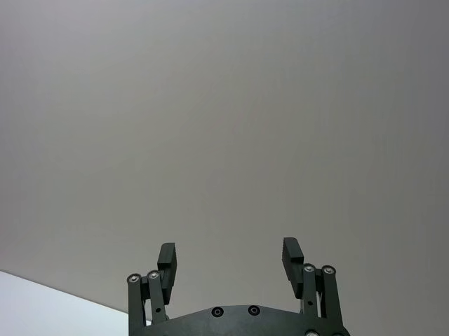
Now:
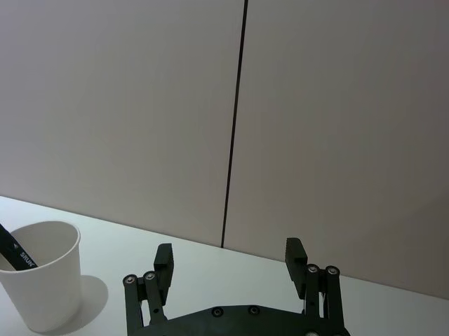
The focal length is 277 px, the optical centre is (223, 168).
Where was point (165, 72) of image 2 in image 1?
[369, 139]
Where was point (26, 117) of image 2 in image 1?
[162, 211]
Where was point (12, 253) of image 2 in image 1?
out of view
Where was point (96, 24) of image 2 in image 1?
[269, 94]
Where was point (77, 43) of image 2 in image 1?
[241, 118]
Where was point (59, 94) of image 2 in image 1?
[208, 181]
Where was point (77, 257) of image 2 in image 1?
out of view
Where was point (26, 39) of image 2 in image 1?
[179, 123]
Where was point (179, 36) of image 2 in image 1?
[396, 88]
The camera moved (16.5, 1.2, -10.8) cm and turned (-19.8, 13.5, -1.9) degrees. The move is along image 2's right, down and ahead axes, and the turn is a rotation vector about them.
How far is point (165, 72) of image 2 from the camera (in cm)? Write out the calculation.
Match in image 1: (369, 139)
Lens distortion: small
Without the rotation = (369, 139) rotated by (19.8, -13.5, 1.9) degrees = (305, 46)
Disparity in x = 305 - 165 = 140 px
Pixels from centre = 305 - 223 = 82 px
Depth = (focal length * move right - pixels from centre * move ahead) / disparity = (277 * 16.5 - 82 * (-10.8)) / 140 = (4570.5 - (-885.6)) / 140 = 5456.1 / 140 = 39.0 cm
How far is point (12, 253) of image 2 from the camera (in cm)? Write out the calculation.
Match in image 1: out of view, so can't triangulate
Estimated depth: about 29.0 cm
